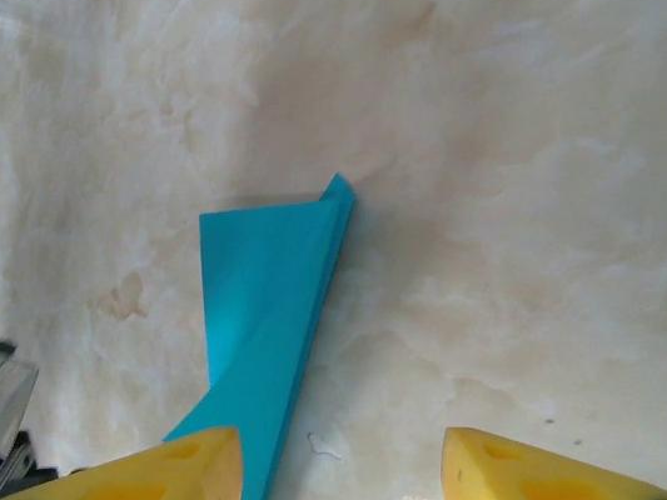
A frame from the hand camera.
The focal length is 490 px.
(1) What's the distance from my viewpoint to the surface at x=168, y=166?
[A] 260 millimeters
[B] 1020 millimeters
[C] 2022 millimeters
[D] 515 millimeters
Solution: [A] 260 millimeters
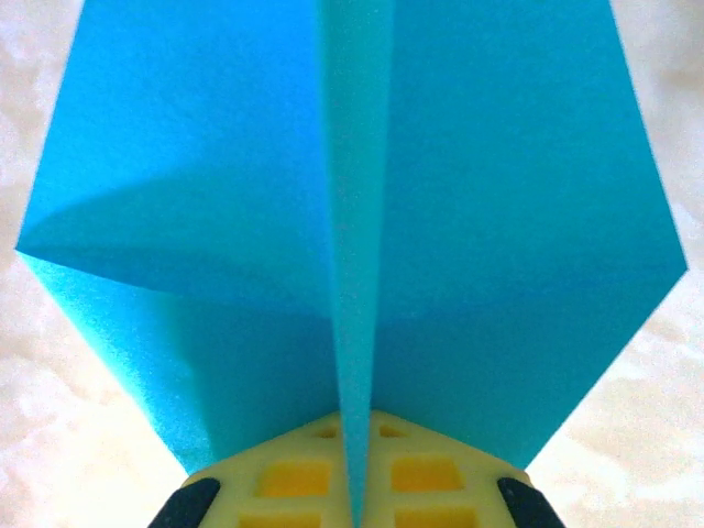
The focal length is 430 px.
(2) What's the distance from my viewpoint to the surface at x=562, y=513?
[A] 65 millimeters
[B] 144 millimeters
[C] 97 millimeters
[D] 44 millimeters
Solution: [B] 144 millimeters
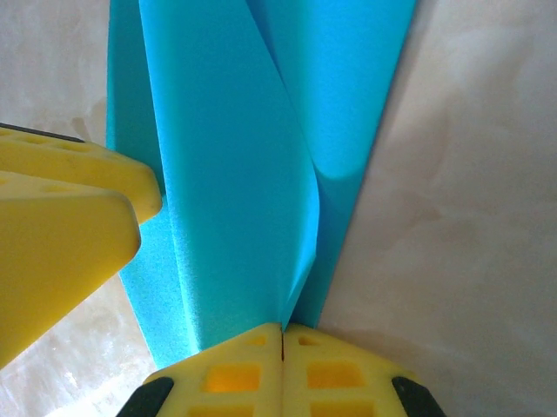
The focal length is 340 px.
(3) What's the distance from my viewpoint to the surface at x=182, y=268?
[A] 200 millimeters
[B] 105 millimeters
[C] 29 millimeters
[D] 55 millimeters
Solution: [B] 105 millimeters
